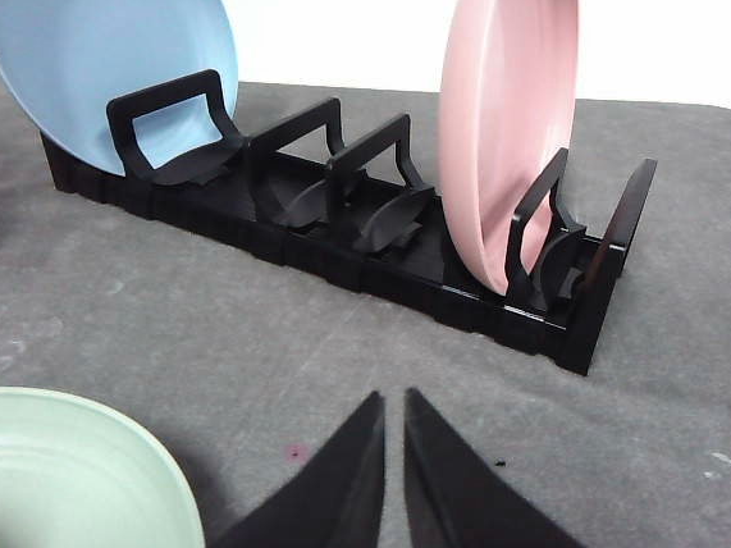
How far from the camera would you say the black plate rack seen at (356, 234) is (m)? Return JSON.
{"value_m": 0.359}

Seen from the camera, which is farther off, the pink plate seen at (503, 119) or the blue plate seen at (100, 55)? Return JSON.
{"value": "blue plate"}

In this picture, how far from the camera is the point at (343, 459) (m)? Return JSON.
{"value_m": 0.093}

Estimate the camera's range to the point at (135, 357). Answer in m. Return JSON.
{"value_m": 0.302}

